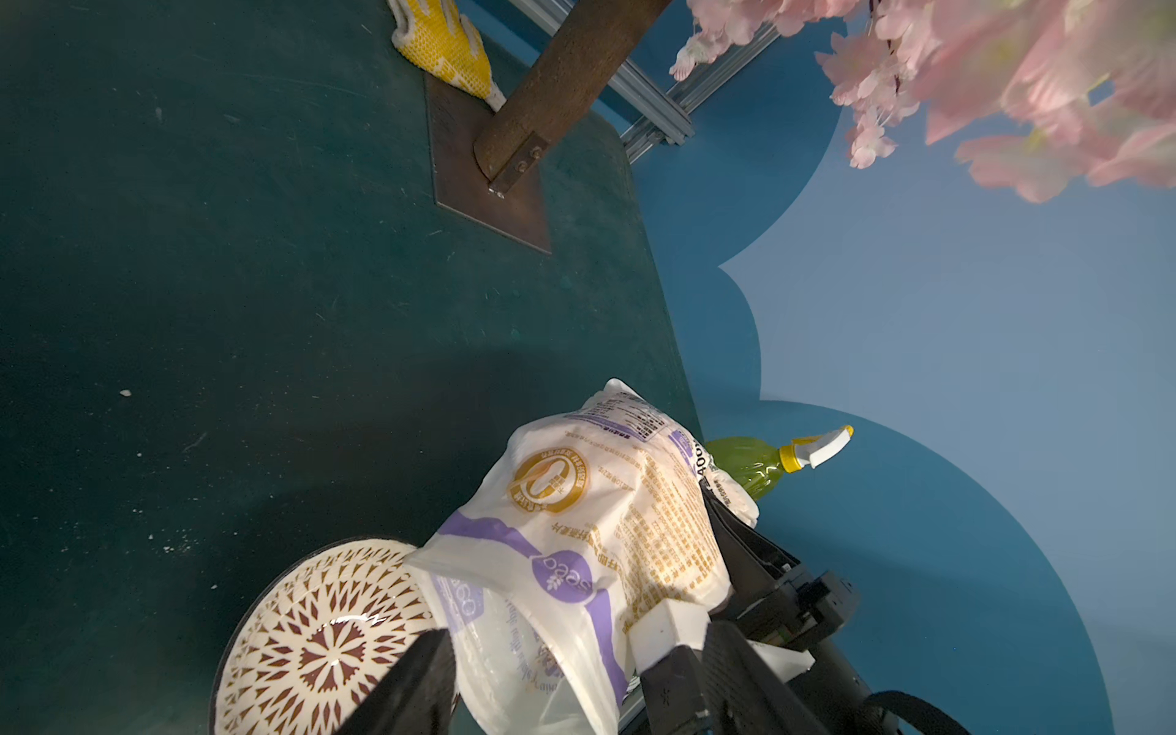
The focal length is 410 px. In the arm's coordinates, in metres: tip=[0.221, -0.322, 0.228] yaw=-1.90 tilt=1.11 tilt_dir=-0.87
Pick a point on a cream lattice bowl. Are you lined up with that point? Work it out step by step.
Cream lattice bowl: pixel (340, 616)
Where the gripper would land if it went straight down: (315, 607)
Gap right in the image ≈ 0.016 m
Gap up in the image ≈ -0.005 m
Image right, in the arm's axes = (cos(yaw), sin(yaw)) = (cos(-1.90), sin(-1.90)) = (-0.323, -0.946)
Image up, in the arm's axes = (-sin(yaw), cos(yaw)) = (0.946, -0.323)
Move = gap right × image right + gap up × image up = 0.016 × (-0.323, -0.946) + (-0.005) × (0.946, -0.323) = (-0.010, -0.014) m
Goal = tip + move = (0.221, -0.322) + (-0.010, -0.014) = (0.211, -0.336) m
Length of the move = √((-0.010)² + (-0.014)²) = 0.017 m
Lined up (within 0.02 m)? 0.017 < 0.02, so yes
